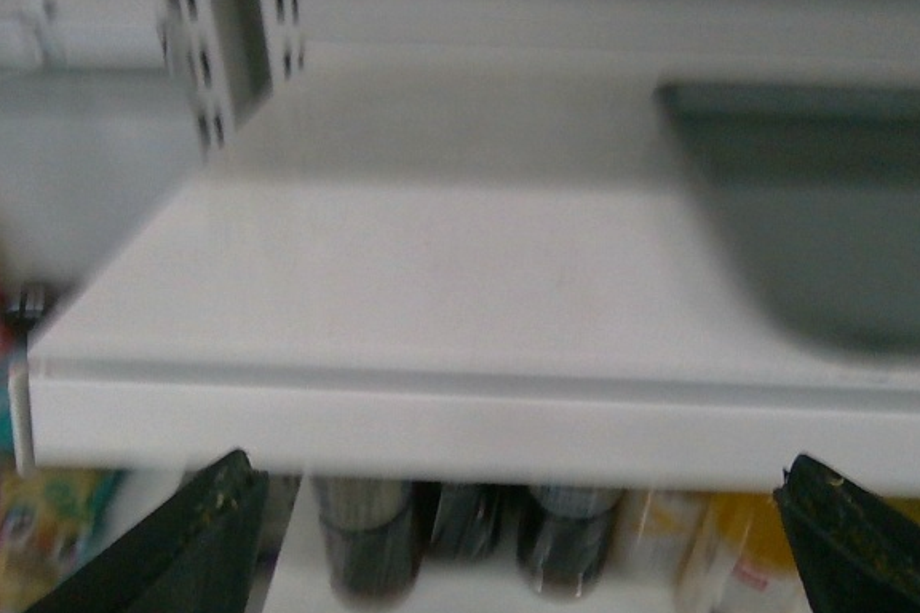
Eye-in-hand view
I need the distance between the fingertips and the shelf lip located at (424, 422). Approximately 0.108m.
